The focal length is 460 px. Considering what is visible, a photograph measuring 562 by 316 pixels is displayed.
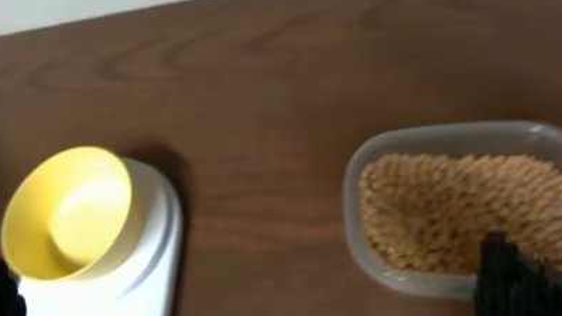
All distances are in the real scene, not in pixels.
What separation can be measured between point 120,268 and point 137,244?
24 millimetres

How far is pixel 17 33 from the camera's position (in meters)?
0.650

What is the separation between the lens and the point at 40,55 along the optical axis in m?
0.611

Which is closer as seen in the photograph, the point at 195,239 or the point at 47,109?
the point at 195,239

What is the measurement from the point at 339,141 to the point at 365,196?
11.1 cm

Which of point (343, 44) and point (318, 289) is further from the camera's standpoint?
point (343, 44)

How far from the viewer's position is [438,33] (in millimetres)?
488

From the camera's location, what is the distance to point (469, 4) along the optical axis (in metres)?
0.498

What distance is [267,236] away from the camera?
41.0cm

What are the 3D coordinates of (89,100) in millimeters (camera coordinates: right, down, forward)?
(-237, -71, 543)

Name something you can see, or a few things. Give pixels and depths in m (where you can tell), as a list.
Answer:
- pale-yellow bowl (65, 213): 0.411 m
- white scale (153, 265): 0.386 m
- clear plastic tub (350, 206)

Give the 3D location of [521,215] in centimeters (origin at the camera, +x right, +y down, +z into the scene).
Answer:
(16.5, 3.9, 33.5)

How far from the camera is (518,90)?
17.10 inches

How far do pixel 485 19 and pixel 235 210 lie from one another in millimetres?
323

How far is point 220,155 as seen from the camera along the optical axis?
0.464 m

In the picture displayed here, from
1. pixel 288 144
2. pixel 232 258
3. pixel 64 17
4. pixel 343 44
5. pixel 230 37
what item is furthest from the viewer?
pixel 64 17

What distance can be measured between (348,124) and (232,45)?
0.600ft

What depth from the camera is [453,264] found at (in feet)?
1.053
